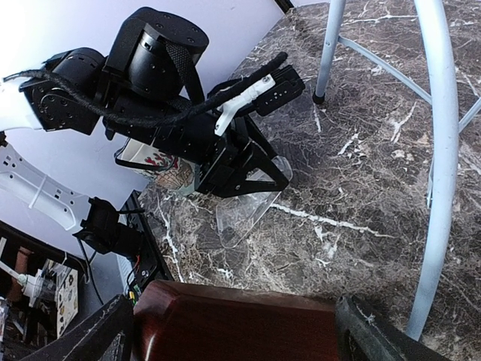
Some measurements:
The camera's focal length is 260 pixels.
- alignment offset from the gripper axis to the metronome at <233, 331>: 0.0 inches left, 0.4 inches down
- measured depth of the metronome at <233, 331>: 3.8 inches
